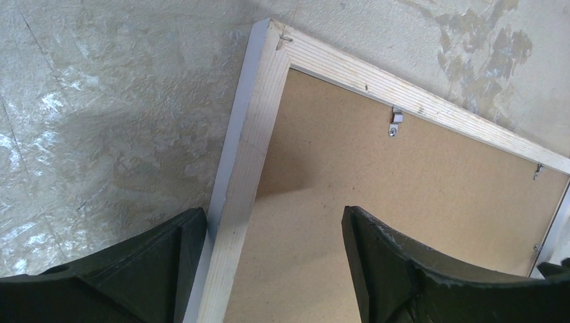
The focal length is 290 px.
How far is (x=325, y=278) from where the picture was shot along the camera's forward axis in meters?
0.208

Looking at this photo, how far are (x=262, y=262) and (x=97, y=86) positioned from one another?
127 mm

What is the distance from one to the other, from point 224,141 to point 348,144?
8.0 centimetres

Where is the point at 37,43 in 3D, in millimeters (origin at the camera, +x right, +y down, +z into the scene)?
(-93, -45, 106)

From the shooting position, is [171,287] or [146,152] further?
[146,152]

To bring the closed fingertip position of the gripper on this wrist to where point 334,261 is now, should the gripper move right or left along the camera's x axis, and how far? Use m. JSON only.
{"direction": "right", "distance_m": 0.040}

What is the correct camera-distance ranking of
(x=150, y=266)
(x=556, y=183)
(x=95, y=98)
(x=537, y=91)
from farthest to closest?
1. (x=556, y=183)
2. (x=537, y=91)
3. (x=95, y=98)
4. (x=150, y=266)

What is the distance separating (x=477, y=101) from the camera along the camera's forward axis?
239mm

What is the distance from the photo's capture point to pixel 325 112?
17.2cm

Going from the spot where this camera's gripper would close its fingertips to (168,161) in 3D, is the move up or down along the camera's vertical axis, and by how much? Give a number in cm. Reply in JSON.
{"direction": "up", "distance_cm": 2.6}

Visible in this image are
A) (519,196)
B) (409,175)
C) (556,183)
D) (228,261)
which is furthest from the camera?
(556,183)

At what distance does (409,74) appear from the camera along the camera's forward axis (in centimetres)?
19.5

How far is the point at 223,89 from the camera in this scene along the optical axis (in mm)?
141

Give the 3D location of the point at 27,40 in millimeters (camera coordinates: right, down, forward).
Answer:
(-95, -45, 104)

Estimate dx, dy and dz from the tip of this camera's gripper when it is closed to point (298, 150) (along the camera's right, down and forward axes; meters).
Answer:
(0.013, -0.033, 0.022)

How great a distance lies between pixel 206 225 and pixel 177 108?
6.1cm

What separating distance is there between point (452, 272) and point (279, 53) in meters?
0.108

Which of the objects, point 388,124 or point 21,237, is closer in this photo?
point 21,237

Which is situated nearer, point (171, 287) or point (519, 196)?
point (171, 287)

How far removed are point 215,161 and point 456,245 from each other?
25.0 centimetres

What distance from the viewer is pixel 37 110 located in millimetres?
110

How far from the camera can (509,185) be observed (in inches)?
11.61

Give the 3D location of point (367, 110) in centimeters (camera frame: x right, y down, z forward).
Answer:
(5.0, -3.5, 18.5)

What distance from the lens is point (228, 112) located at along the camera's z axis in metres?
0.145

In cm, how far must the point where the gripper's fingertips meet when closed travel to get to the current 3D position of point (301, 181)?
3.5

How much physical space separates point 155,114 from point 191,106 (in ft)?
0.053

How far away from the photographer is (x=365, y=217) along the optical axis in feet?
0.409
